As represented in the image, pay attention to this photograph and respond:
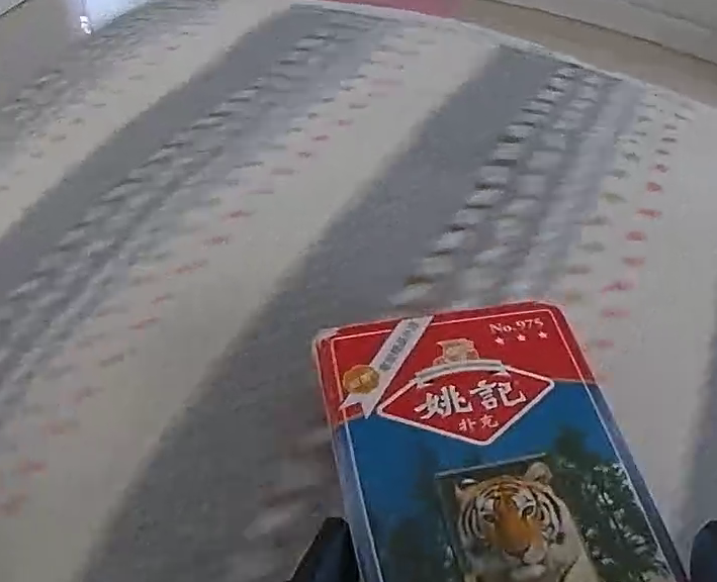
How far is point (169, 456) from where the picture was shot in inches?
5.66

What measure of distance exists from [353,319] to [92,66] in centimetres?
23.4

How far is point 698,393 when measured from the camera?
0.144 m

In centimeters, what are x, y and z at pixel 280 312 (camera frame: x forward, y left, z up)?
(17.3, 2.2, -0.6)

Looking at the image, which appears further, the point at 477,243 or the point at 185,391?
the point at 477,243

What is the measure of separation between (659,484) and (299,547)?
0.084m

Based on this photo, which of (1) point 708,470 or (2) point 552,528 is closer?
(2) point 552,528

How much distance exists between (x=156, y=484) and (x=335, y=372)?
5.2 cm

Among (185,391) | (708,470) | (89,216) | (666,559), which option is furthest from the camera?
(89,216)

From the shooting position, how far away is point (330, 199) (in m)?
0.205

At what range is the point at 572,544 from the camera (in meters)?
0.103

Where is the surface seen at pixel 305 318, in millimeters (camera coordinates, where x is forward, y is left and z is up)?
(170, 14, -7)

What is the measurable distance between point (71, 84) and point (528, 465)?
0.291 metres

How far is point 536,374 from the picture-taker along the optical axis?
13.1 cm

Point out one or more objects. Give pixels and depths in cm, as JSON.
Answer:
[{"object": "rug", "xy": [129, 211], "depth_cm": 21.0}, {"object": "box", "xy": [504, 514], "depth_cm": 10.8}]

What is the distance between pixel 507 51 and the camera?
277mm

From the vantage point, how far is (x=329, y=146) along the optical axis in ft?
0.744

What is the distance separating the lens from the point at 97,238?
0.662 ft
